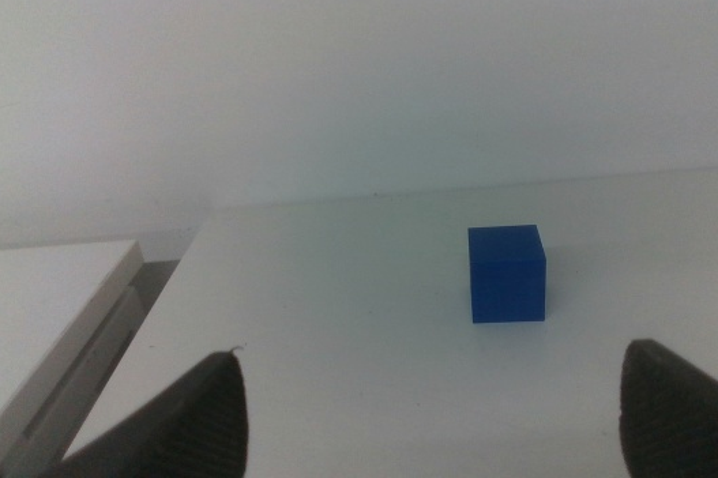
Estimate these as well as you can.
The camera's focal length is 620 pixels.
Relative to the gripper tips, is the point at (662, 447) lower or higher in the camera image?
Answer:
Lower
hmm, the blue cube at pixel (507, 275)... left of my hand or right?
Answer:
Right
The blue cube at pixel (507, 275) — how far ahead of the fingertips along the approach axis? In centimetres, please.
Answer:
26.6 centimetres
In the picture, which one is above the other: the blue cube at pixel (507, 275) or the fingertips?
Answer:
The blue cube at pixel (507, 275)
